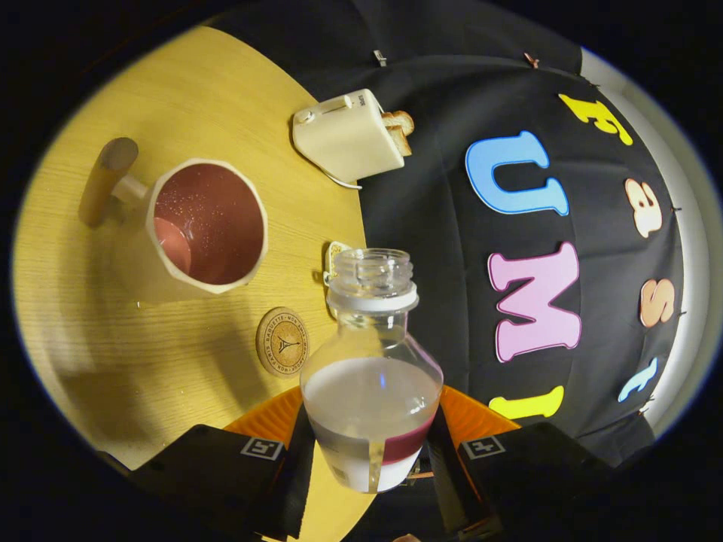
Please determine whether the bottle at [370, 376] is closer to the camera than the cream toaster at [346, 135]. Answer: Yes.
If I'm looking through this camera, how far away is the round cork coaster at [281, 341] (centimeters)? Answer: 26.0 centimeters.
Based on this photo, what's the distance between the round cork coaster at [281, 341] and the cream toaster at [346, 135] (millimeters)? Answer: 348 millimeters.
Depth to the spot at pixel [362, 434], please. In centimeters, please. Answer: 7.7 centimeters.
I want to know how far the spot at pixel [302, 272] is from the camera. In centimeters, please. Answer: 34.3 centimeters.
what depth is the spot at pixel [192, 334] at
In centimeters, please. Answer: 16.8 centimeters.
